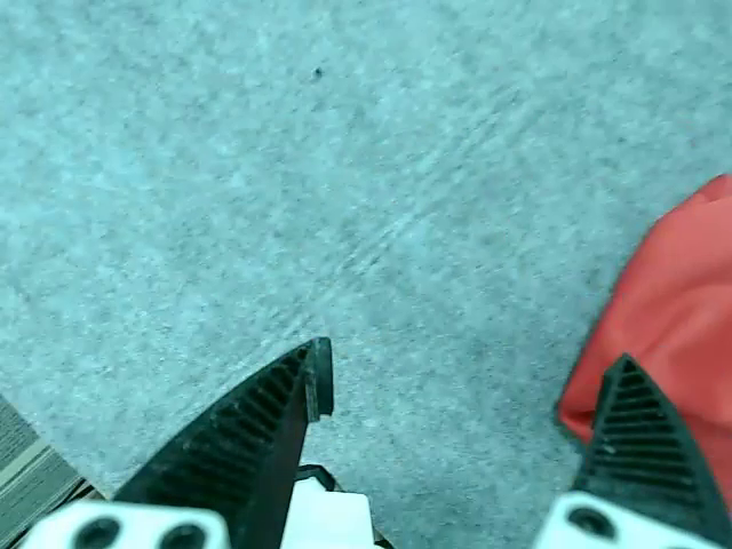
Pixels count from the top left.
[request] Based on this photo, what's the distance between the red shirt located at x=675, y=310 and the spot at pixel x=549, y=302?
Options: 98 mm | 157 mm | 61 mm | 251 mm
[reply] 61 mm
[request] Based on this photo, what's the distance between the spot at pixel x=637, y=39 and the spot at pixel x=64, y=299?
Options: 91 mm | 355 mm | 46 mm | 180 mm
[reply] 355 mm
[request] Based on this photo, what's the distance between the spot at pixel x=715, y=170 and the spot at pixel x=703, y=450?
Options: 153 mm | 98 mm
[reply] 153 mm
